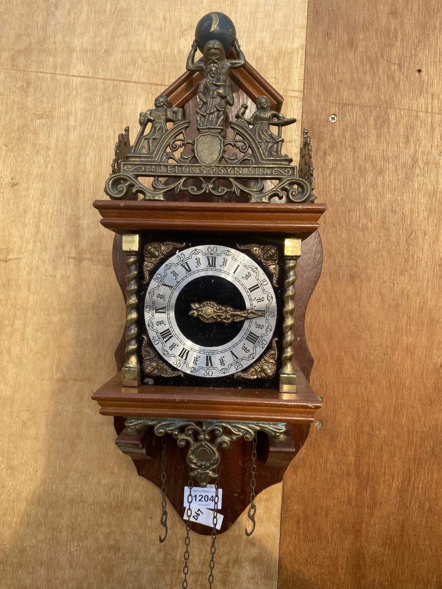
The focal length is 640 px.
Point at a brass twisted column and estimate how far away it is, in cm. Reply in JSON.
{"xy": [288, 316], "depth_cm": 68.6}
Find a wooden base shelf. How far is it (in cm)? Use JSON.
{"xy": [208, 402], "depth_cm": 66.8}
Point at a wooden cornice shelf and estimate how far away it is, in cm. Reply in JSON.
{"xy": [209, 216], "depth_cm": 66.8}
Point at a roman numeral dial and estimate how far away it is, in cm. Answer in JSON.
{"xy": [210, 310], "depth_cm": 69.1}
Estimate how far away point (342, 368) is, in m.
0.864
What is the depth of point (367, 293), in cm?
86.6
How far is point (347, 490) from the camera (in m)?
0.860
